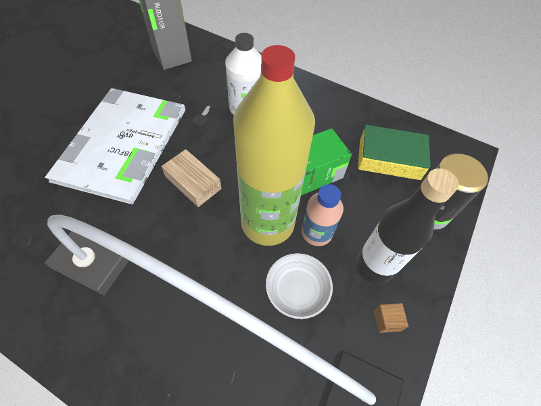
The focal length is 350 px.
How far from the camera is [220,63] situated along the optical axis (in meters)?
0.776

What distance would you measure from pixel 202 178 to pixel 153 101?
0.739 ft

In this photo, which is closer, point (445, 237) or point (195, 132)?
point (445, 237)

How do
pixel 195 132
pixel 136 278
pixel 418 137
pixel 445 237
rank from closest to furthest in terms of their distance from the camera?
pixel 136 278 < pixel 445 237 < pixel 418 137 < pixel 195 132

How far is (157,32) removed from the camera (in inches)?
27.03

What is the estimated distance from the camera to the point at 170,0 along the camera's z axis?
65.1 centimetres

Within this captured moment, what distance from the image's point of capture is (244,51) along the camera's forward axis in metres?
0.589

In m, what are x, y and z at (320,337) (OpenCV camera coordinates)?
(0.070, 0.186, 0.488)

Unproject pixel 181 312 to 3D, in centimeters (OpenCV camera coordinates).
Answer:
(-12.6, 15.5, 49.9)

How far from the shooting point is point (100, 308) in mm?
499

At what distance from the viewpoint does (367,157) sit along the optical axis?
0.605 meters

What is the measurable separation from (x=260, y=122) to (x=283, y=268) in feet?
0.842

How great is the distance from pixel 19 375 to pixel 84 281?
0.989 m

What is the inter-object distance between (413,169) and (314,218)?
232mm

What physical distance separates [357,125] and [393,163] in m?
0.128

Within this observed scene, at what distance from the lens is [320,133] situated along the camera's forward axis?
23.21 inches

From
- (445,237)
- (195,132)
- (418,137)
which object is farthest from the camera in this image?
(195,132)

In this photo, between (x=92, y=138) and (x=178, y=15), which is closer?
(x=92, y=138)

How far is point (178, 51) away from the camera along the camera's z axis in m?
0.740

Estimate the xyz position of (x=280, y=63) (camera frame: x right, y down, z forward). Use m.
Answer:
(0.009, -0.121, 0.307)

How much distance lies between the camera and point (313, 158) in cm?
56.2

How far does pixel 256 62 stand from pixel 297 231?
0.295m
